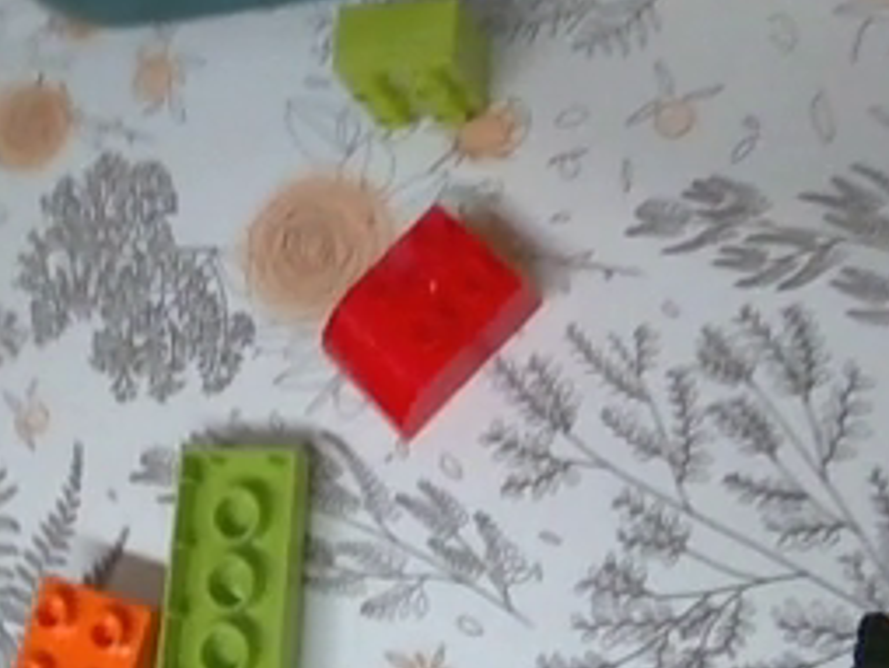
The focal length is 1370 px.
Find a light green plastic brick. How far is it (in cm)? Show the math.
Pixel: (407, 57)
Edges: (337, 67), (488, 57)
Apparent size = sqrt((488 - 337)^2 + (67 - 57)^2) = 151 px
Real size ≈ 3.9 cm
Depth = focal length * real size / apparent size = 1370 * 3.9 / 151 = 35.4 cm
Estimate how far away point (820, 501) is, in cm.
29.6
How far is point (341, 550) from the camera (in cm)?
33.1
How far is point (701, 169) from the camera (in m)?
0.33
